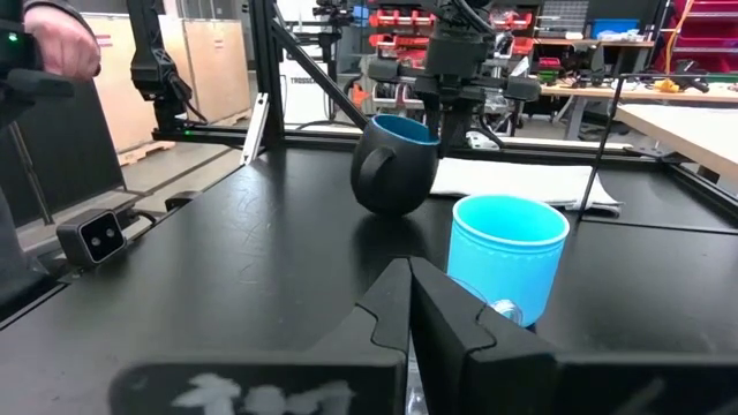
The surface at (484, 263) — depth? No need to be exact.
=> Close to 0.27 m.
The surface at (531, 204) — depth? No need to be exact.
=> Close to 0.32 m.
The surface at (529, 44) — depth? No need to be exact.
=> Close to 2.05 m.
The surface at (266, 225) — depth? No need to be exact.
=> Close to 0.47 m.
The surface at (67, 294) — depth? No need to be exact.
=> Close to 0.34 m.
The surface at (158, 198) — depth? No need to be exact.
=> Close to 2.61 m.
